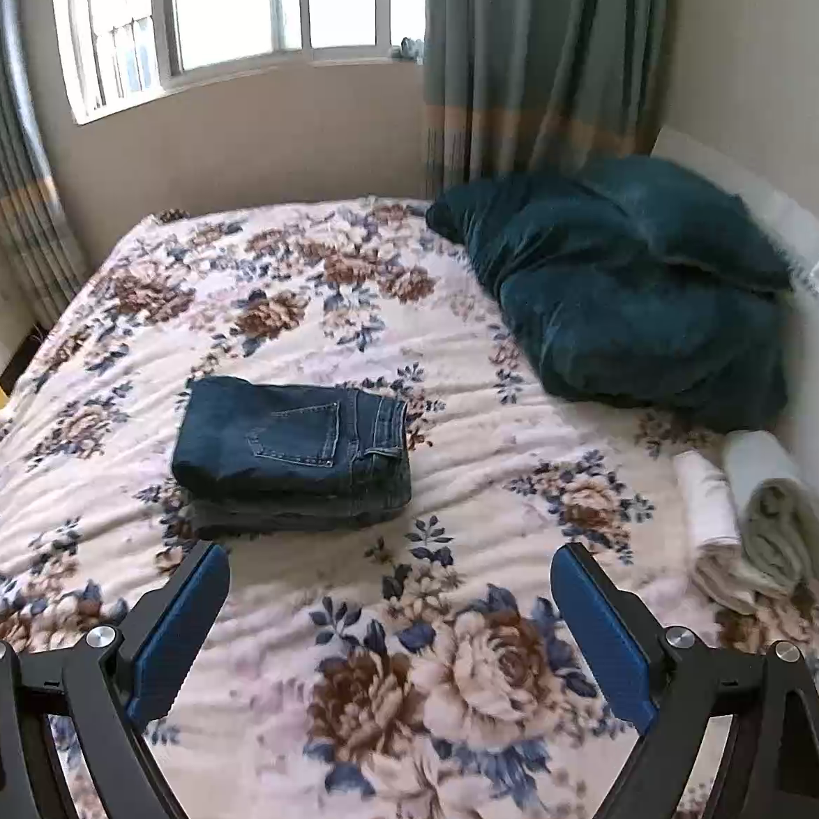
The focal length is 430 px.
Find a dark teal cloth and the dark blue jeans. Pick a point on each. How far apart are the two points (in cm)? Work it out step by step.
Dark teal cloth: pixel (637, 282), depth: about 64.4 cm
Dark blue jeans: pixel (266, 458), depth: about 51.2 cm
Difference across the image: about 66.8 cm
Depth difference = 64.4 - 51.2 = 13.2 cm
Straight-line distance = sqrt(difference across the image^2 + depth difference^2) = sqrt(66.8^2 + 13.2^2) = 68.1 cm
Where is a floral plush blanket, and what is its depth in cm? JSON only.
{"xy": [390, 691], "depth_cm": 43.7}
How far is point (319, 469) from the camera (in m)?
0.50
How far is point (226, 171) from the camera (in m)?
1.30
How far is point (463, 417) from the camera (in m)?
0.71
